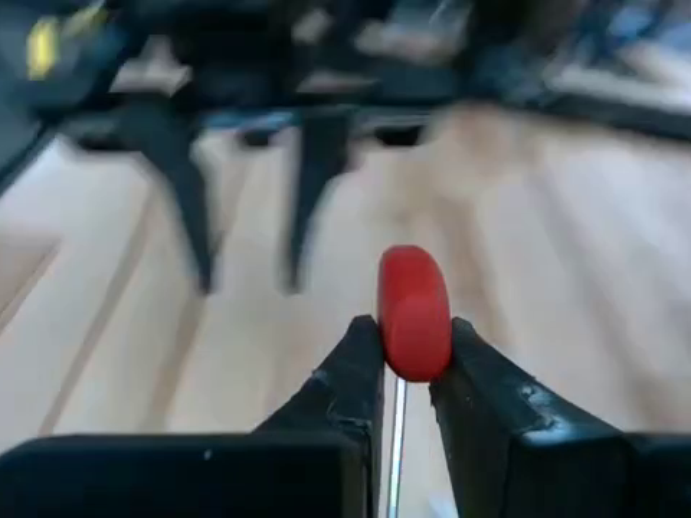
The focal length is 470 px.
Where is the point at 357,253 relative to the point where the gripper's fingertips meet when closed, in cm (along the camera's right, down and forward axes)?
(-0.7, -2.3, 20.3)

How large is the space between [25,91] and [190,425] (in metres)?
0.156

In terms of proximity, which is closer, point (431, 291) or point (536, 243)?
point (431, 291)

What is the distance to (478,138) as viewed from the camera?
46.4cm

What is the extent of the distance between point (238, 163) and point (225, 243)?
3.64 inches

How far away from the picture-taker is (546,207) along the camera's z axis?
39.3 cm

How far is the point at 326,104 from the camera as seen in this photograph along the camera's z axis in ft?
0.677

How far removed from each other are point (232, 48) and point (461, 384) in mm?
179

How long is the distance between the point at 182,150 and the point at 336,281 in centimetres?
12.7

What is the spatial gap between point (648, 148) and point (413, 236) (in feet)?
1.216

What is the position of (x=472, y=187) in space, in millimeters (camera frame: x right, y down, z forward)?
(110, -61, 396)

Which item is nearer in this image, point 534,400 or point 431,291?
point 534,400

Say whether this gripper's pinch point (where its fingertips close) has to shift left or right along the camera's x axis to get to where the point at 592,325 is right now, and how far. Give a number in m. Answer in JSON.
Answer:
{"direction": "right", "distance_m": 0.148}

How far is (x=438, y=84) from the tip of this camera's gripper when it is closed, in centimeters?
13.4

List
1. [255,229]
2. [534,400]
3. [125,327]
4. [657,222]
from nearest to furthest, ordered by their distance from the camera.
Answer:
[534,400] < [125,327] < [255,229] < [657,222]

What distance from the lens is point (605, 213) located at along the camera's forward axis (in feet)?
1.323

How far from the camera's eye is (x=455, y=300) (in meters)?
0.296

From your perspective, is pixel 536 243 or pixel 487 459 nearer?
pixel 487 459

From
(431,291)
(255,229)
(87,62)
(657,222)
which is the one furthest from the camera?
(657,222)

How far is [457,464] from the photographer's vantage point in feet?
0.267

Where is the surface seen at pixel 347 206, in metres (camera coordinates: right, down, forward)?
(0.002, -0.039, 0.347)

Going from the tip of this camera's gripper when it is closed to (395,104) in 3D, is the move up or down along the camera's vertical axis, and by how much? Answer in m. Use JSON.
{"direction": "up", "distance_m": 0.085}

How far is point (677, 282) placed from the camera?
1.144 ft

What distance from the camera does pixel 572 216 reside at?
0.390 m

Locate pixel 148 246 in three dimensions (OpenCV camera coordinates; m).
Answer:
(-0.118, -0.007, 0.286)

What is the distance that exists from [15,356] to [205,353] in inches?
3.33

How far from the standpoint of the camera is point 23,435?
197 millimetres
